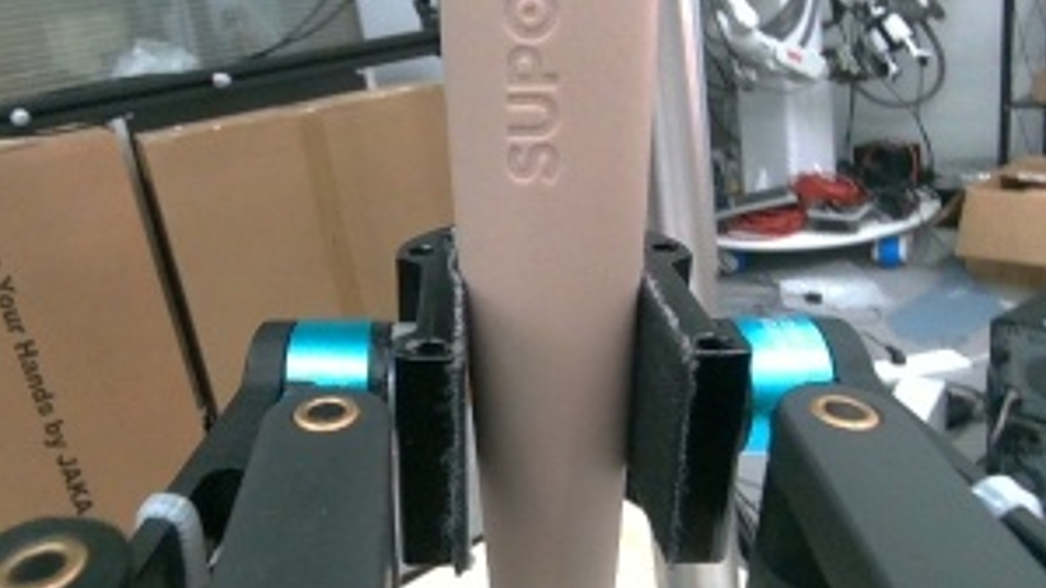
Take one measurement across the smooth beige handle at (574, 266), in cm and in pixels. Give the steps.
Actual span ≈ 2.1 cm
Endpoints: (463, 266), (638, 266)
Span in the image = 638 - 463 = 175 px
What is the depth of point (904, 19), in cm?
259.9
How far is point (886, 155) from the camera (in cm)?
285.8
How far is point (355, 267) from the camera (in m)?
1.895
